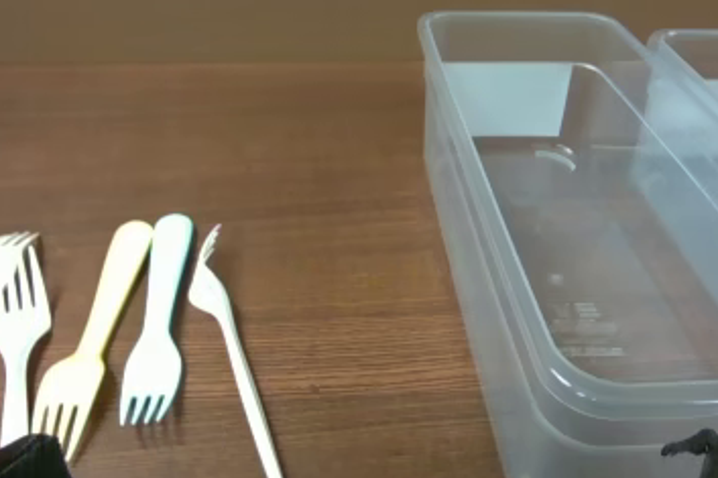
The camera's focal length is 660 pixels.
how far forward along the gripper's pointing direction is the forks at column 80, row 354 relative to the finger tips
Approx. 18.3 centimeters.
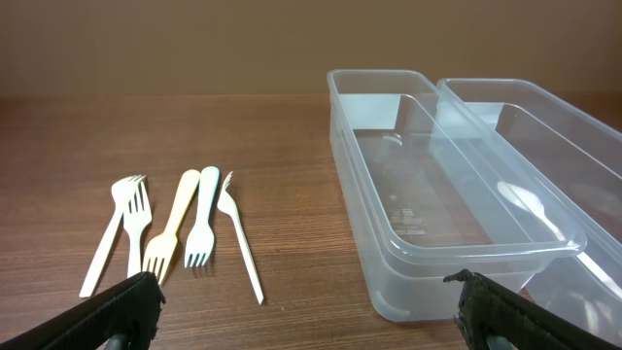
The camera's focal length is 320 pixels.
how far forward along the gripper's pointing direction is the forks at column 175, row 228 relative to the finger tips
Approx. 19.0 centimeters.
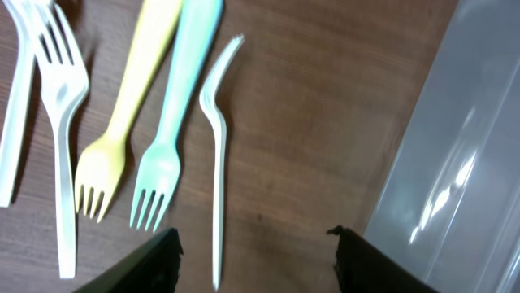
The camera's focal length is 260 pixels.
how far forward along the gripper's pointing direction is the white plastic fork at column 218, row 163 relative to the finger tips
Approx. 8.4 centimeters.
